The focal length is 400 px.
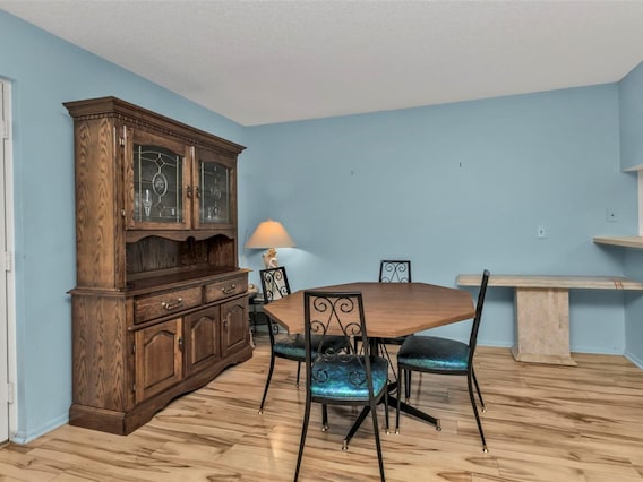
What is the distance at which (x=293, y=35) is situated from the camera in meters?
2.54

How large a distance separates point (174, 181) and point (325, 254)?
6.81 ft

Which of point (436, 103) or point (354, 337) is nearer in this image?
point (354, 337)

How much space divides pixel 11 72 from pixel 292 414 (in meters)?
2.59

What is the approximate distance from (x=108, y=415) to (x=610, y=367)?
12.5 ft

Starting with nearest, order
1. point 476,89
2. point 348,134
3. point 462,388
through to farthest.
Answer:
point 462,388
point 476,89
point 348,134

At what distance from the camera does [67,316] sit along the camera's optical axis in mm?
2508

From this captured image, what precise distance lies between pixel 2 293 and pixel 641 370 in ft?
15.0

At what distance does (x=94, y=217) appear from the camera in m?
2.42

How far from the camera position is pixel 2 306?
2.24m

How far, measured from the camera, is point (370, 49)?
9.06ft

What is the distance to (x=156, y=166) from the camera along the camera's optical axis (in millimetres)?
2708

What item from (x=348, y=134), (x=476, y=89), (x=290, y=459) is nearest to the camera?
(x=290, y=459)

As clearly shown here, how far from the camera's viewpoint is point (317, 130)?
14.8 feet

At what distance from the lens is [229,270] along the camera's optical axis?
11.4 ft

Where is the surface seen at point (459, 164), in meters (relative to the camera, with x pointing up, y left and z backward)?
(0.77, -1.38, -4.06)

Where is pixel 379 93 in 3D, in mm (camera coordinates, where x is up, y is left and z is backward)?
(1351, -531, -3685)

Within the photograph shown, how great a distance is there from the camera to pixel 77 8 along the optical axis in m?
2.19

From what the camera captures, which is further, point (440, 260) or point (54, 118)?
point (440, 260)

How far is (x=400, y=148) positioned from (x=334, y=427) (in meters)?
2.86

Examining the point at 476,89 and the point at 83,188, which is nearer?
the point at 83,188

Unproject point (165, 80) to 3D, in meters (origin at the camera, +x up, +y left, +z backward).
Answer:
(1.31, 1.28, -3.27)

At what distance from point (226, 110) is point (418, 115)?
1.97 m
